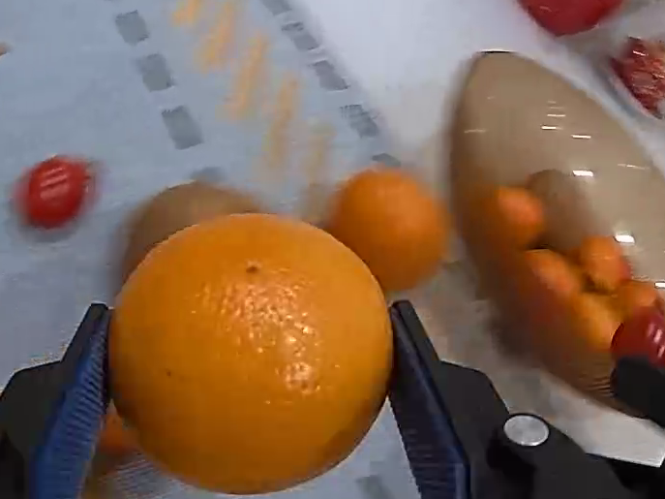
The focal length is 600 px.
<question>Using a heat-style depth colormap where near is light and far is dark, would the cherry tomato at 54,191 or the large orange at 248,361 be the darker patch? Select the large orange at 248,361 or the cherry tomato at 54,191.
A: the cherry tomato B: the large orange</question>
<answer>A</answer>
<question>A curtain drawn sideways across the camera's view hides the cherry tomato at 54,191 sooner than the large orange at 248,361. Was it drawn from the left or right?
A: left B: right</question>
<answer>A</answer>
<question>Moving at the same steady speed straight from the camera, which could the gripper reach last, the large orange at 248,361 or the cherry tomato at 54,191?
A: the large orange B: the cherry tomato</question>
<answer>B</answer>
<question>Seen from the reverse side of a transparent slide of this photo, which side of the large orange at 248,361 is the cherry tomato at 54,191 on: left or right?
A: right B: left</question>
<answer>A</answer>
